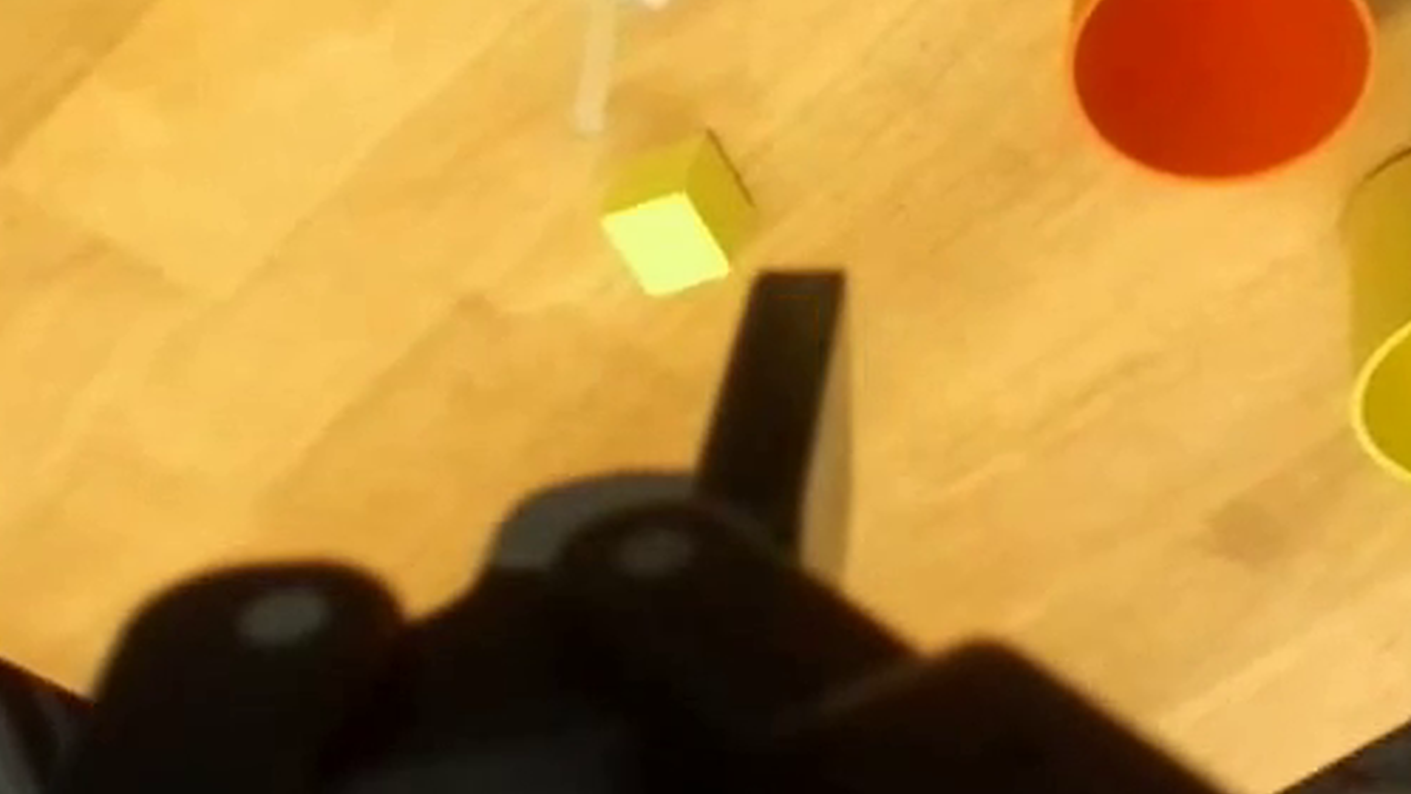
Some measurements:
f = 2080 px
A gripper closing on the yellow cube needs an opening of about 4.2 cm.
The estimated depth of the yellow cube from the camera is 61.4 cm.
